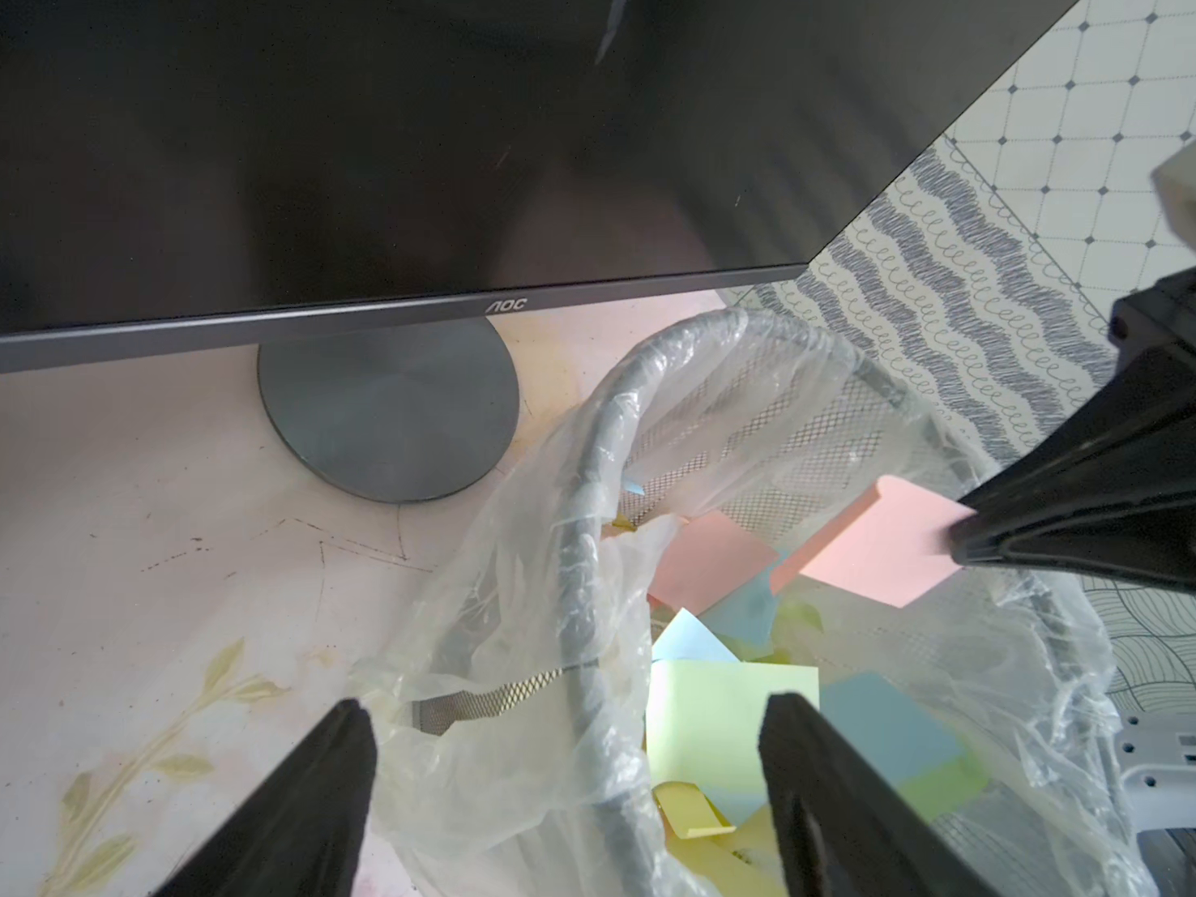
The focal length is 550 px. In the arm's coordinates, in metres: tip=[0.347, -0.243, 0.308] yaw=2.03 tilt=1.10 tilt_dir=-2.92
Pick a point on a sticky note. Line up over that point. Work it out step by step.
Sticky note: pixel (879, 554)
Going straight down, the gripper lands at: (362, 778)
Error right in the picture ~ 0.137 m
Error up in the picture ~ 0.058 m
Picture right, in the arm's axes = (cos(yaw), sin(yaw)) = (cos(2.03), sin(2.03)) = (-0.443, 0.896)
Picture up, in the arm's axes = (-sin(yaw), cos(yaw)) = (-0.896, -0.443)
Move = error right * picture right + error up * picture up = 0.137 * (-0.443, 0.896) + 0.058 * (-0.896, -0.443) = (-0.113, 0.097) m
Goal = tip + move = (0.347, -0.243) + (-0.113, 0.097) = (0.234, -0.146) m
Distance to move = sqrt((-0.113)**2 + 0.097**2) = 0.149 m
Lined up to begin with (within 0.02 m)? 0.149 >= 0.02, so no
